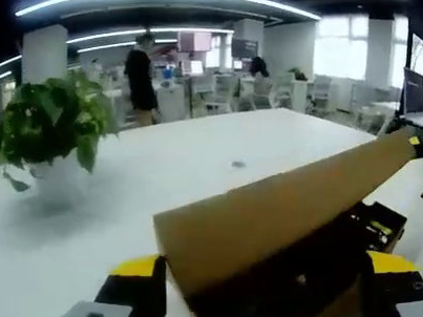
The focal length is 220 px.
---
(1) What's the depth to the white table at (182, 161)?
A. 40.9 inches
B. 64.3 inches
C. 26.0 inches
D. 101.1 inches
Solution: C
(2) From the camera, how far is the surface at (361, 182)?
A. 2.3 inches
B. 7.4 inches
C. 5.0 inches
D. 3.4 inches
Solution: C
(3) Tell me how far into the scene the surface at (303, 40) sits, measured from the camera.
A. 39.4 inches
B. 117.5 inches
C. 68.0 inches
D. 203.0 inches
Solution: D
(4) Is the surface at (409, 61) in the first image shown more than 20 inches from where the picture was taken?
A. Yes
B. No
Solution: A
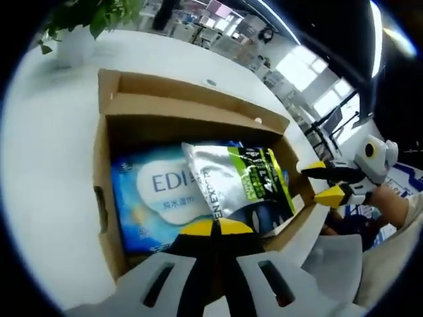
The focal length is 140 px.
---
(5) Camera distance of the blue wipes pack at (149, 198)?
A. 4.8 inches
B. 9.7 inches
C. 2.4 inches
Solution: A
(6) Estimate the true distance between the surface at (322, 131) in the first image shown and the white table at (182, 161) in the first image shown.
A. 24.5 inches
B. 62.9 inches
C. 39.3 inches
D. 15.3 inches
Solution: A
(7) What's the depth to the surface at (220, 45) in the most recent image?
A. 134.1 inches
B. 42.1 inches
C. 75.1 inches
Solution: C
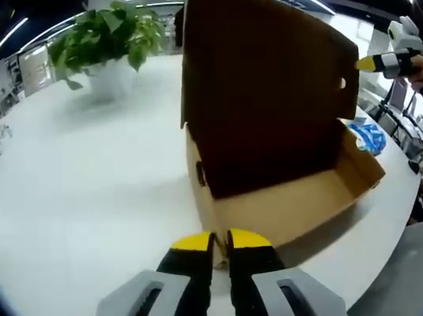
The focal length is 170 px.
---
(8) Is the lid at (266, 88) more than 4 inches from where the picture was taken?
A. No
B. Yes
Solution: B
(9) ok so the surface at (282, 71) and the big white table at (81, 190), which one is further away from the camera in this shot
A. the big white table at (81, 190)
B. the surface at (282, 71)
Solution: A
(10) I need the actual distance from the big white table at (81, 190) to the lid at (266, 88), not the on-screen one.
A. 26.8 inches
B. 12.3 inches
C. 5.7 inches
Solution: B
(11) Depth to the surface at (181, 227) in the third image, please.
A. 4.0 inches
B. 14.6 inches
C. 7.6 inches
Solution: C
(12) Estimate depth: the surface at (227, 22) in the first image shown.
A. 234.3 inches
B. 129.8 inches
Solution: A
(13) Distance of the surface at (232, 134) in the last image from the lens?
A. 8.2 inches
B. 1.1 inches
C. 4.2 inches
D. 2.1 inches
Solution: A
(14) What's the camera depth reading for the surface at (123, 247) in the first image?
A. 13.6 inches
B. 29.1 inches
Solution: A
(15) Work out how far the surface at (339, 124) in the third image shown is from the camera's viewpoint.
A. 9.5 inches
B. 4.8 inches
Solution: A
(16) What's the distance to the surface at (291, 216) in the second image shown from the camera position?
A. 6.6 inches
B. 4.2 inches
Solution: A
